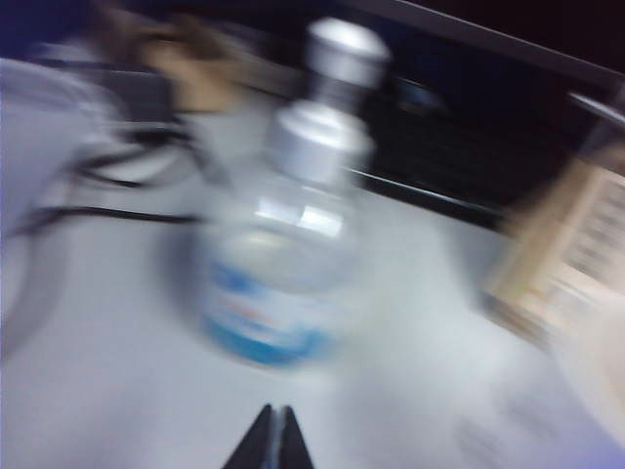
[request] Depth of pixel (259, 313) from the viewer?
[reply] about 21.3 cm
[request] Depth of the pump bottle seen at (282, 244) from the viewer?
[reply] about 20.1 cm
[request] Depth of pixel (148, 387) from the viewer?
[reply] about 22.1 cm
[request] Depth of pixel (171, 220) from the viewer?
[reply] about 31.0 cm
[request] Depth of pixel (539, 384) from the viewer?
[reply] about 29.7 cm
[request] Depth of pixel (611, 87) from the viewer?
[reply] about 41.5 cm
